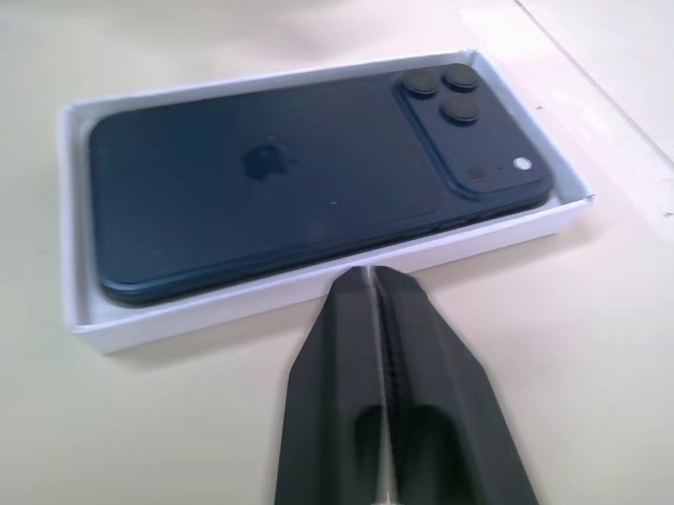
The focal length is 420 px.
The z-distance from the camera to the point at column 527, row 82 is 9.1in.
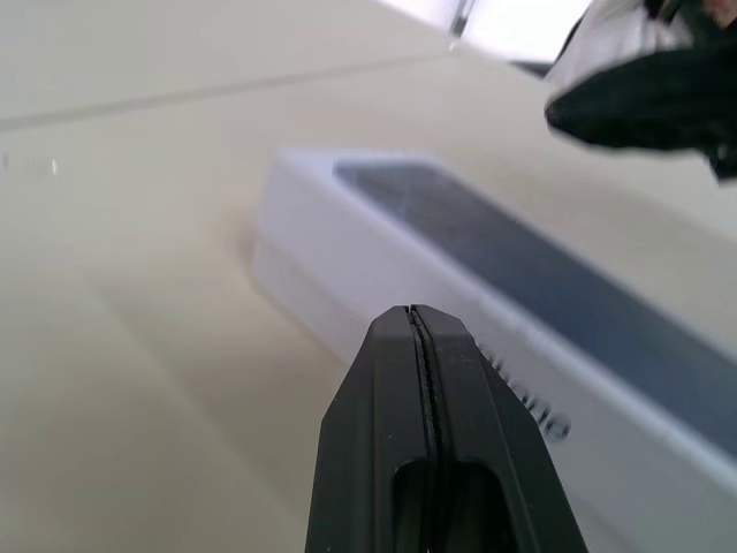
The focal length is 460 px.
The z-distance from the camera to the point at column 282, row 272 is 5.7in.
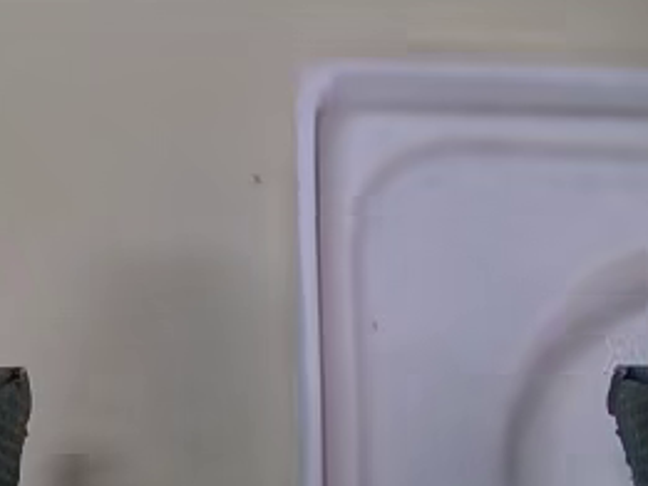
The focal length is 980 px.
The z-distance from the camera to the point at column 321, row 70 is 5.6in.
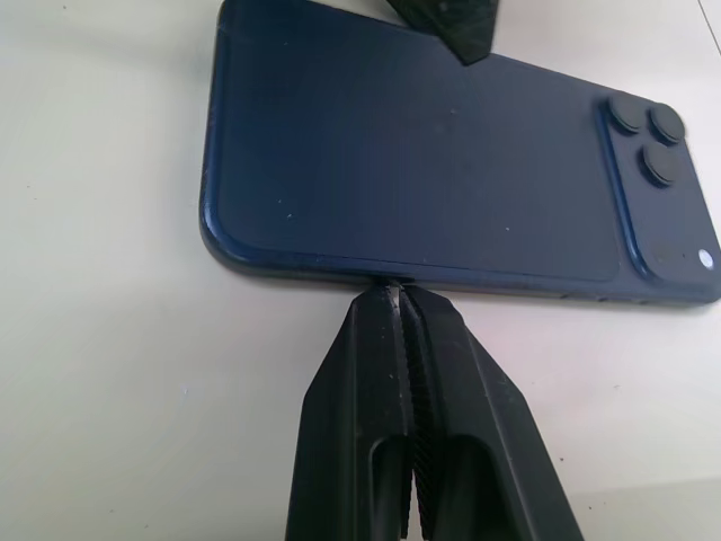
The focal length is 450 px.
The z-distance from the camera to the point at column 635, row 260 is 5.0in.
